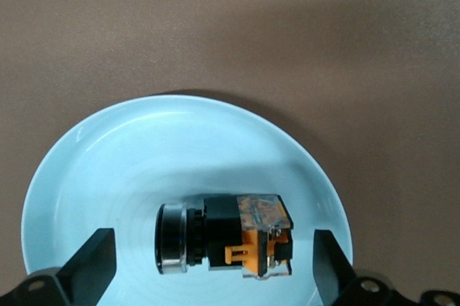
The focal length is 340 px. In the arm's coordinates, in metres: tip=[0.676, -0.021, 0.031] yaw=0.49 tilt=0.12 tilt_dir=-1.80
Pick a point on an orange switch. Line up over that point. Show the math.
Orange switch: at (226, 243)
Spot straight below the gripper: (214, 247)
Gap right in the picture ≈ 0.006 m
Gap up in the picture ≈ 0.005 m
Picture right, in the arm's axes = (cos(yaw), sin(yaw)) = (cos(0.49), sin(0.49)) = (0.882, 0.471)
Picture up, in the arm's axes = (-sin(yaw), cos(yaw)) = (-0.471, 0.882)
Move = gap right × picture right + gap up × picture up = 0.006 × (0.882, 0.471) + 0.005 × (-0.471, 0.882) = (0.003, 0.007) m
Target = tip + move = (0.676, -0.021) + (0.003, 0.007) = (0.679, -0.014) m
Length of the move = √(0.003² + 0.007²) = 0.008 m
Already lined up (within 0.02 m)? 0.008 < 0.02, so yes
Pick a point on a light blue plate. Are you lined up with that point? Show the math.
Light blue plate: at (86, 160)
Spot straight below the gripper: (214, 247)
Gap right in the picture ≈ -0.075 m
Gap up in the picture ≈ 0.036 m
Picture right, in the arm's axes = (cos(yaw), sin(yaw)) = (cos(0.49), sin(0.49)) = (0.882, 0.471)
Picture up, in the arm's axes = (-sin(yaw), cos(yaw)) = (-0.471, 0.882)
Move = gap right × picture right + gap up × picture up = -0.075 × (0.882, 0.471) + 0.036 × (-0.471, 0.882) = (-0.083, -0.004) m
Target = tip + move = (0.676, -0.021) + (-0.083, -0.004) = (0.593, -0.025) m
Length of the move = √((-0.083)² + (-0.004)²) = 0.083 m
Lined up (within 0.02 m)? 0.083 ≥ 0.02, so no
